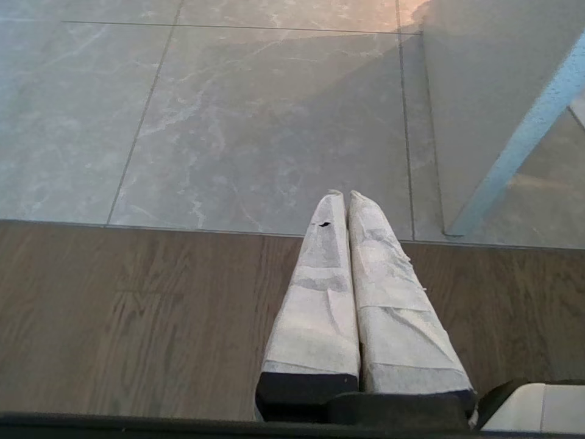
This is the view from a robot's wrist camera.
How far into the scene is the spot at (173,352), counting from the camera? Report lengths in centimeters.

Its depth is about 69.2 cm.

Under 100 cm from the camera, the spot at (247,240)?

Yes.

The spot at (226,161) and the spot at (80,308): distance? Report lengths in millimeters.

Best guess: 411 mm.

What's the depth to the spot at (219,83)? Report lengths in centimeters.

It's about 101.0 cm away.

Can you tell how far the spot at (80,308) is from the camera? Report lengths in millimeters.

That's 736 mm.

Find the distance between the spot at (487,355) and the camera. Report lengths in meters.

Roughly 0.676 m from the viewpoint.

